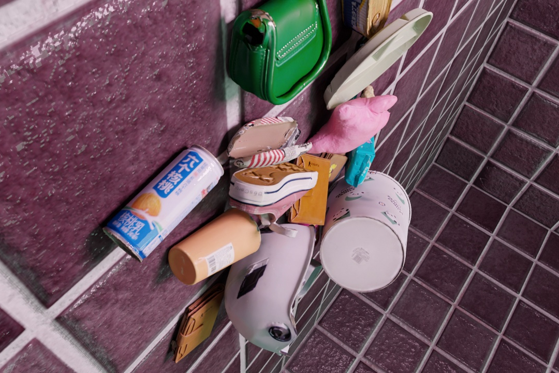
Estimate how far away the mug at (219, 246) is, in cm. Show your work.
Edge pixels: (170, 268), (256, 222)
True span ≈ 14.1 cm
Span in the image = √((256 - 170)² + (268 - 222)²) = 98 px
Focal length ≈ 470 px
Depth = focal length · true span / span in the image = 470 · 14.1 / 98 = 67.6 cm
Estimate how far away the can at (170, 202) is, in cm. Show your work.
Edge pixels: (211, 153), (120, 246)
True span ≈ 14.3 cm
Span in the image = √((211 - 120)² + (246 - 153)²) = 130 px
Depth = focal length · true span / span in the image = 470 · 14.3 / 130 = 51.7 cm
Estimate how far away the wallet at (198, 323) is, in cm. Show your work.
Edge pixels: (213, 284), (182, 358)
True span ≈ 14.9 cm
Span in the image = √((213 - 182)² + (358 - 284)²) = 80 px
Depth = focal length · true span / span in the image = 470 · 14.9 / 80 = 87.5 cm
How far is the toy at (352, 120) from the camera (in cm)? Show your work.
Edge pixels: (308, 151), (397, 98)
True span ≈ 19.4 cm
Span in the image = √((397 - 308)² + (151 - 98)²) = 104 px
Depth = focal length · true span / span in the image = 470 · 19.4 / 104 = 87.7 cm
